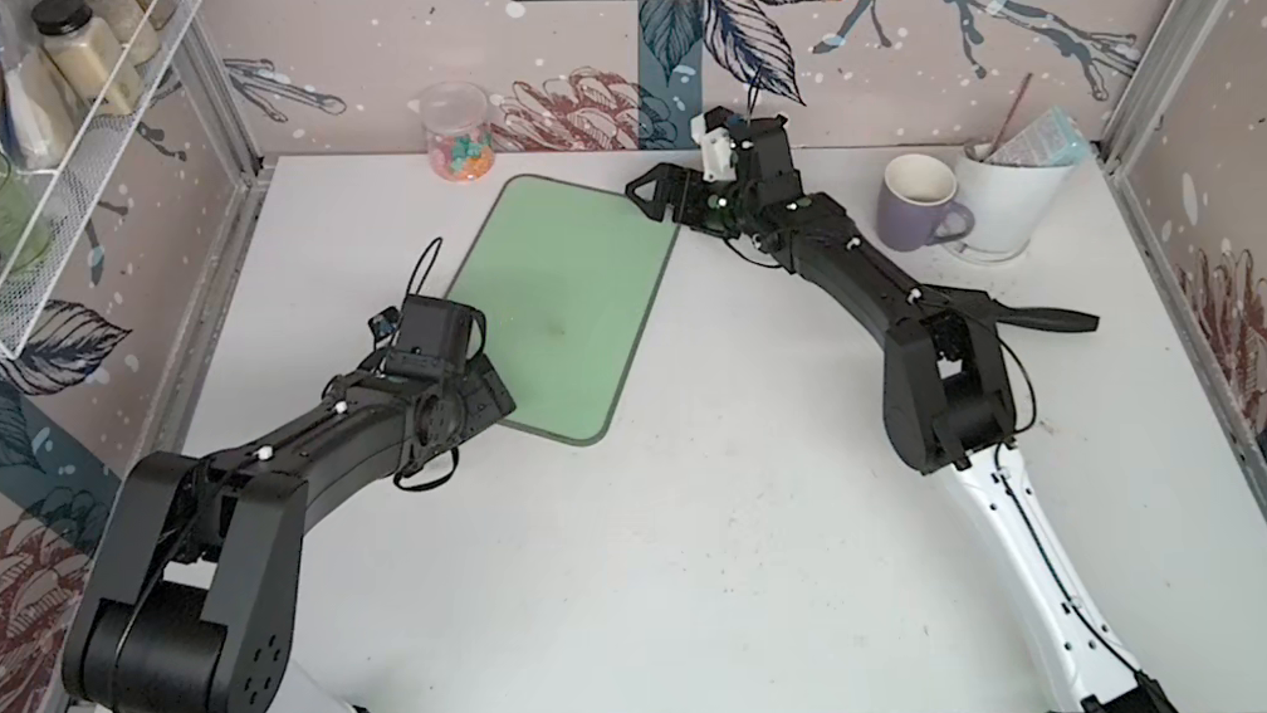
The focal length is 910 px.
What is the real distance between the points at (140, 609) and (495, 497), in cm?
48.4
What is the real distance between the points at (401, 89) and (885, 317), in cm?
70.6
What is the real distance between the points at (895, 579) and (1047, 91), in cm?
69.0
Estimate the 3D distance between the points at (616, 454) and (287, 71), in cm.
65.4
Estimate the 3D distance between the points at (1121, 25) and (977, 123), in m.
0.208
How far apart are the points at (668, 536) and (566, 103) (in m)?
0.587
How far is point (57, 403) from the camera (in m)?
0.895
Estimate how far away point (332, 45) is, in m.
1.145
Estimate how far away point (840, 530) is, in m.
0.900
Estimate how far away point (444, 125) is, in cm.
114.6
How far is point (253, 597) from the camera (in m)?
0.457
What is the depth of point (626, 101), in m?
1.227
